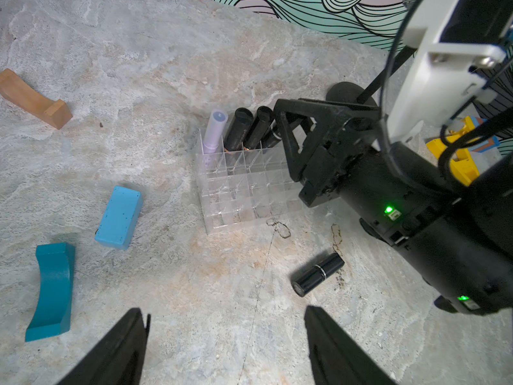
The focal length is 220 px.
Q: Alignment to the tan wooden block at 30,98, two components please: lateral and vertical.
A: Shift it 23.3 centimetres to the left and 6.7 centimetres up.
Q: Alignment to the pale lavender tube at 214,132, two components please: lateral and vertical.
A: Shift it 1.3 centimetres to the left and 3.6 centimetres up.
Q: Compared with the jaws, is the teal curved block at 52,292 on the left or the right?
A: That's left.
Q: The light blue block at 119,217, left of the hand or right of it?
A: That's left.
